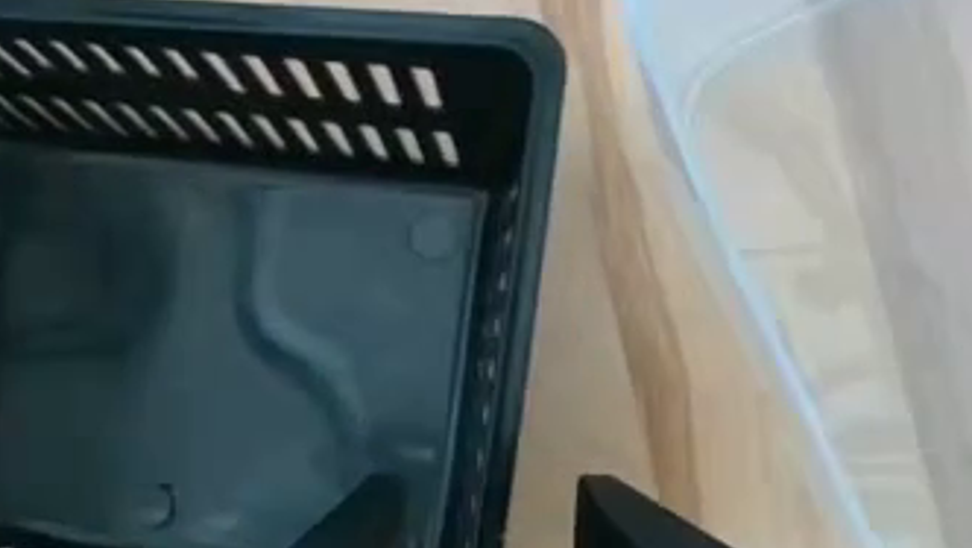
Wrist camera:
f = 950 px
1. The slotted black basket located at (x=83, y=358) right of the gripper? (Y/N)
N.
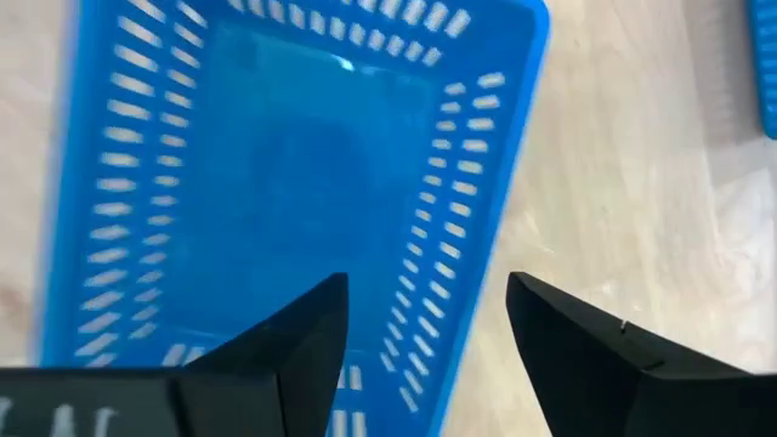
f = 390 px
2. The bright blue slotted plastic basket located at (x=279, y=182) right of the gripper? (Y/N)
N.
